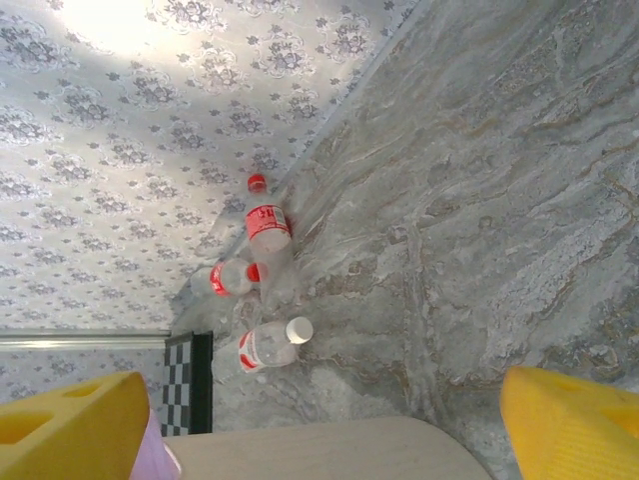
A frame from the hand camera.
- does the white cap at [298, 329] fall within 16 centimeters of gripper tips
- No
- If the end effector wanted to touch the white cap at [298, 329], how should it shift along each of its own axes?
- Left 2.8 centimeters, down 23.8 centimeters, forward 32.7 centimeters
